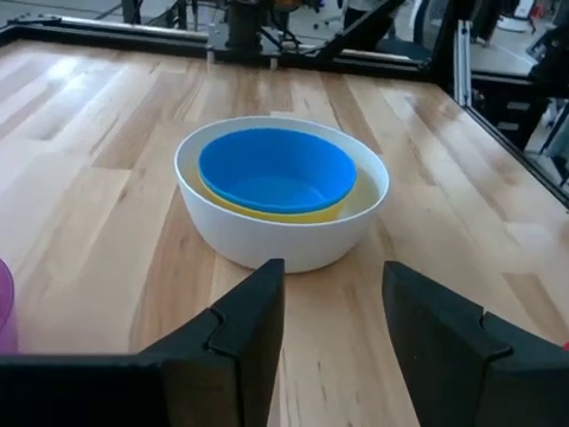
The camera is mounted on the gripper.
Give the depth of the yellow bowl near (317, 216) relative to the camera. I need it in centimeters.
25.9 cm
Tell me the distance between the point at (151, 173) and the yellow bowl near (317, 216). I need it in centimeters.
19.4 cm
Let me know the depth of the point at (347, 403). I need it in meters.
0.207 m
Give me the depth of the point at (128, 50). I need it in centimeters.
70.9 cm
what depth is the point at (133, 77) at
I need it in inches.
23.3 in
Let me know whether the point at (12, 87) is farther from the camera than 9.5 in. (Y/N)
Y
